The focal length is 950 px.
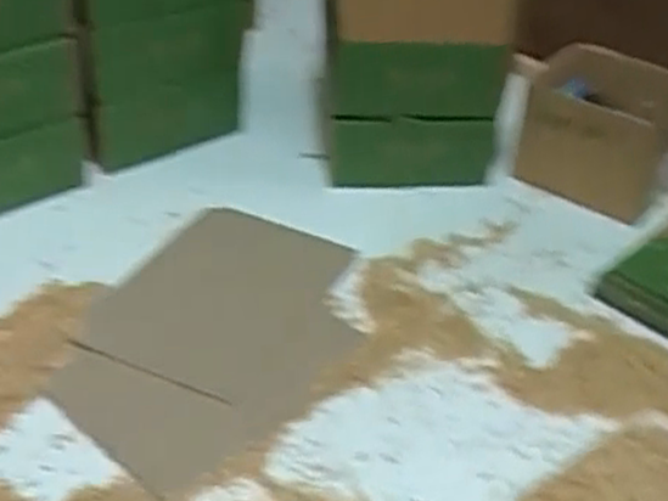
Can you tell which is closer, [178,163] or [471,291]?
[471,291]

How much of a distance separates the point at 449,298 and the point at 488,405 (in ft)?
0.466

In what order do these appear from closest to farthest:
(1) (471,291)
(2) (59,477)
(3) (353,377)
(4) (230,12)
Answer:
(2) (59,477) → (3) (353,377) → (1) (471,291) → (4) (230,12)

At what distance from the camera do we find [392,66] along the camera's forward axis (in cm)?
96.8

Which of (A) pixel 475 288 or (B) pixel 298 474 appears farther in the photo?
(A) pixel 475 288

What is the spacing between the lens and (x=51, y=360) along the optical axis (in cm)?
83.4

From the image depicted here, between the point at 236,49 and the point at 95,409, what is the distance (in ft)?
1.631

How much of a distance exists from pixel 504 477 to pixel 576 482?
4.47 inches

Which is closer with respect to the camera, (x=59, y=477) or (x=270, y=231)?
(x=59, y=477)

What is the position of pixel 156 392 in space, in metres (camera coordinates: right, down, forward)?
(-0.147, 0.117, 0.815)

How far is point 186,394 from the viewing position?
81.0 centimetres

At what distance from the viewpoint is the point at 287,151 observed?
1111 mm

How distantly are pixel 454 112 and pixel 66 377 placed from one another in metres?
0.469

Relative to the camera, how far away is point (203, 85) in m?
1.149

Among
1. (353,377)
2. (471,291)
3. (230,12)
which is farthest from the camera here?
(230,12)

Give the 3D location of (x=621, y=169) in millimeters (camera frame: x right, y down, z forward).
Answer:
(312, -88, 1012)

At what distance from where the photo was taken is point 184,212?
3.371 ft

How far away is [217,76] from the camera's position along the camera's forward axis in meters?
1.145

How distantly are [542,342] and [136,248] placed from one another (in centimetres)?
41.3

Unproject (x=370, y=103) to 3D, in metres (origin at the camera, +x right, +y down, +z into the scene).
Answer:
(0.039, -0.156, 1.001)

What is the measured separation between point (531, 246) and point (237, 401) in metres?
0.363

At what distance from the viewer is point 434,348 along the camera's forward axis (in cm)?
86.7

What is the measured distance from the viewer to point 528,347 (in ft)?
2.841
